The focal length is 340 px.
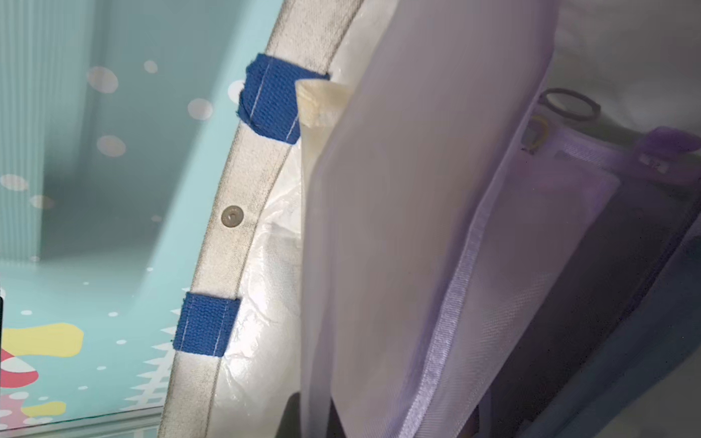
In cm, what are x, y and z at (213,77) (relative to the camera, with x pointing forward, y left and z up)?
(26.4, 11.2, 10.6)

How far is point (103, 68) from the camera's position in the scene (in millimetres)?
230

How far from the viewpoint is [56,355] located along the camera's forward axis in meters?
0.470

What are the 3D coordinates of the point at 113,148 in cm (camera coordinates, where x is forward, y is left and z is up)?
(27.5, 20.8, 5.7)

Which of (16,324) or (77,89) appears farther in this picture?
(16,324)

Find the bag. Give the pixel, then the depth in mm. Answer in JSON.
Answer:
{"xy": [210, 251], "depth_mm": 206}

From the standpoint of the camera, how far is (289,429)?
0.251ft

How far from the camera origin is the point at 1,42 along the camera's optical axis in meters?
0.197

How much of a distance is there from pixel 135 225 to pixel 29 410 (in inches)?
21.24

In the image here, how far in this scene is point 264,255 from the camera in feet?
0.717

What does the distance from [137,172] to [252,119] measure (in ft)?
0.652

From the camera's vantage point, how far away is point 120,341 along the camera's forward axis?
0.503 metres

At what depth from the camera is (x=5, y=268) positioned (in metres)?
0.323

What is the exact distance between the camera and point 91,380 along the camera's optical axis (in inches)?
22.26

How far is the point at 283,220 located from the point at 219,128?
0.137 metres

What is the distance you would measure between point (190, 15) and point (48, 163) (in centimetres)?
17.5

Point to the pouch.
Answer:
(413, 248)

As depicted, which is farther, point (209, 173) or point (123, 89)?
point (209, 173)

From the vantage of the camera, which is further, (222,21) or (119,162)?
(119,162)
